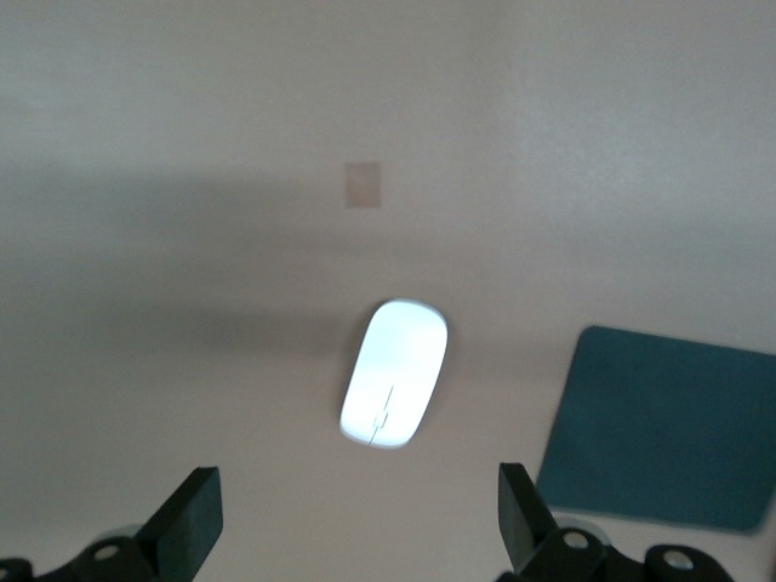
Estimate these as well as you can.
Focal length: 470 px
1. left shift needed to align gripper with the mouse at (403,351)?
no
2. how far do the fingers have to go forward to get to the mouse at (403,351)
6.8 inches
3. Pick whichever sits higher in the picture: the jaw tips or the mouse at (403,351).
the mouse at (403,351)
